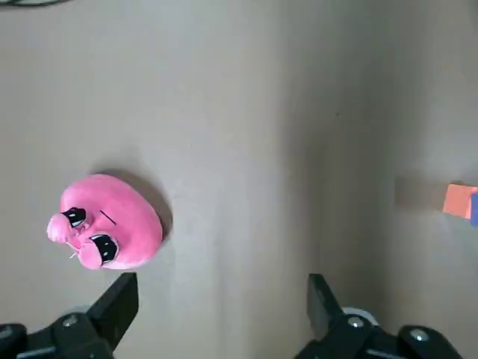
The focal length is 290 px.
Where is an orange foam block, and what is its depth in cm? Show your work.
Position in the image: (457, 205)
Edge pixels: (455, 215), (463, 185)
Size in pixels = sqrt((463 - 455)**2 + (215 - 185)**2) = 31 px
True size ~ 5.9 cm
Distance = focal length * true size / size in pixels = 290 * 5.9 / 31 = 55.2 cm
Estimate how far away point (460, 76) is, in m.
0.569
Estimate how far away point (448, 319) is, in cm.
62.9
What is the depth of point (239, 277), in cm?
62.4
